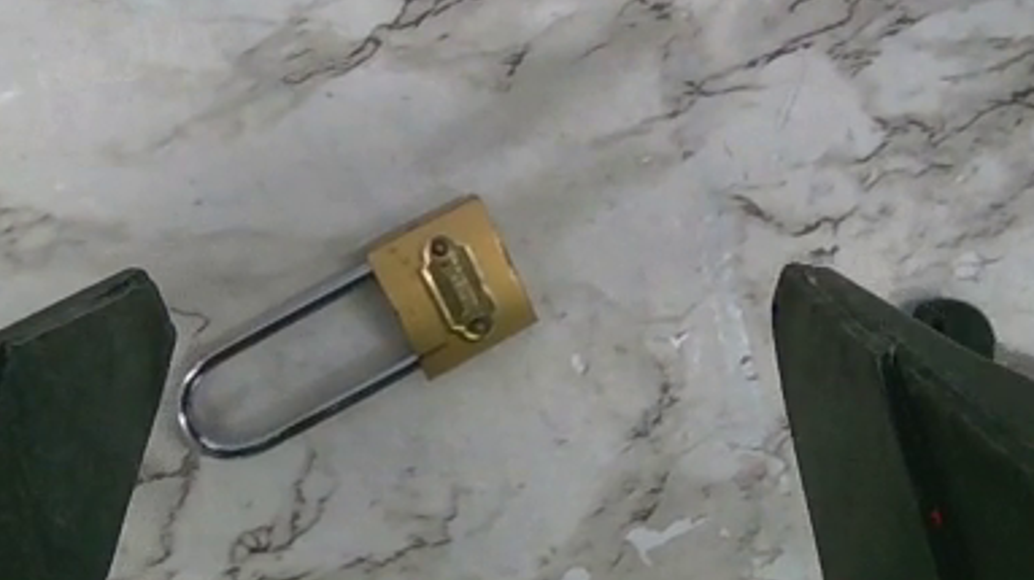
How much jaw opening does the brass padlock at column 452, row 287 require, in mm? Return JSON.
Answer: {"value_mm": 25}
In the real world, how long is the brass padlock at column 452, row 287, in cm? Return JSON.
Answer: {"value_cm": 7.4}
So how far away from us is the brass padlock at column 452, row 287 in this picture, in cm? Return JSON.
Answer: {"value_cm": 21.3}
